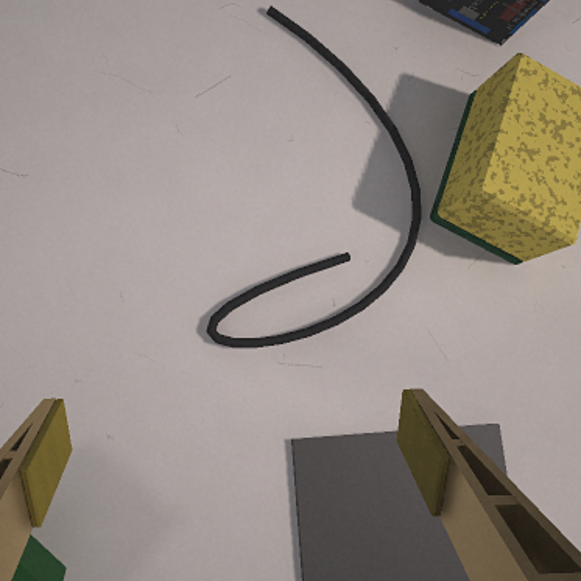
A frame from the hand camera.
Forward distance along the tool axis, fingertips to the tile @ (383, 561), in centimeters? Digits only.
5.0
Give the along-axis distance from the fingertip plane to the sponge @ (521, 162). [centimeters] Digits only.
13.6
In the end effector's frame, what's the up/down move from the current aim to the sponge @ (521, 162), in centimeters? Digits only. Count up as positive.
+4.9
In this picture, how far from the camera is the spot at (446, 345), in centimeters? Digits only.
26.9
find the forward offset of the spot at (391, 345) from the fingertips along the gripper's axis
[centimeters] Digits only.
11.0
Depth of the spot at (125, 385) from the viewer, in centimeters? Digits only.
22.8
